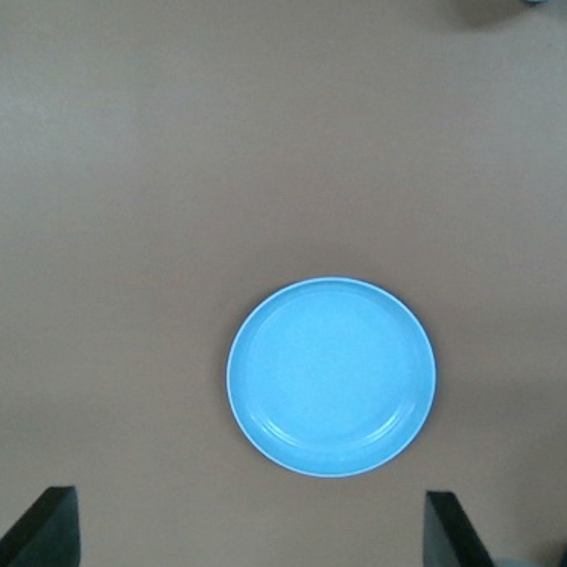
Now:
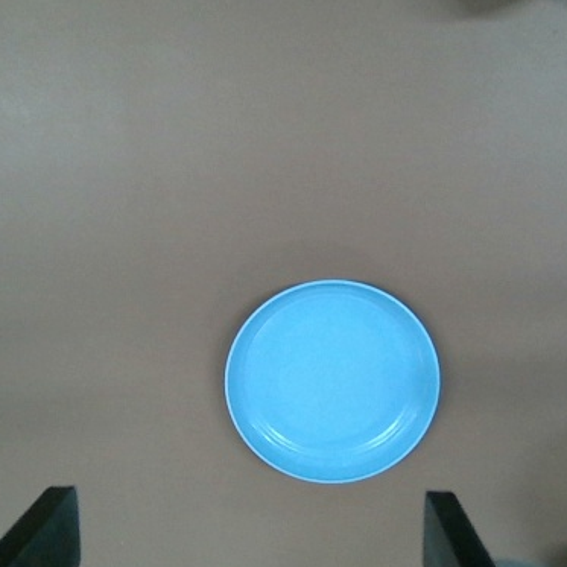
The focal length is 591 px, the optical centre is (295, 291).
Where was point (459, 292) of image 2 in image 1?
[456, 293]
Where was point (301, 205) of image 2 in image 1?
[305, 206]
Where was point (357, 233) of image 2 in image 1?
[358, 233]
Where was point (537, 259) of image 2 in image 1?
[531, 262]
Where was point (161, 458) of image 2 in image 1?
[162, 450]
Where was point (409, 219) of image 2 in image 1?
[408, 221]
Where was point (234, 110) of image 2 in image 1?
[243, 112]
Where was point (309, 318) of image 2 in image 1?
[310, 315]
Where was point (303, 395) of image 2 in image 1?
[302, 391]
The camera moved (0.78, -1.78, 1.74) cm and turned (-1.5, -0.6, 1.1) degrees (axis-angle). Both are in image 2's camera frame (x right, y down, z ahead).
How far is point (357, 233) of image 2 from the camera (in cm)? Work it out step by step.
Same point in image 1: (358, 233)
Lens distortion: small
Without the rotation = (358, 233) rotated by (1.5, 0.6, -1.1) degrees = (363, 216)
Shift in y = 216 - 233 = -17 px
Pixels from centre = 216 - 291 = -75 px
Depth = (focal length * move down - pixels from centre * move ahead) / shift = (591 * (-1.78) - (-75) * 1.74) / (-17) = (-1051.98 - (-130.5)) / (-17) = -921.48 / (-17) = 54.2 cm
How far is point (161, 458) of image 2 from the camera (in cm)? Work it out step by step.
Same point in image 1: (162, 450)
Lens distortion: small
Without the rotation = (162, 450) rotated by (1.5, 0.6, -1.1) degrees = (172, 436)
Shift in y = 436 - 458 = -22 px
Pixels from centre = 436 - 291 = 145 px
Depth = (focal length * move down - pixels from centre * move ahead) / shift = (591 * (-1.78) - 145 * 1.74) / (-22) = (-1051.98 - 252.3) / (-22) = -1304.28 / (-22) = 59.3 cm
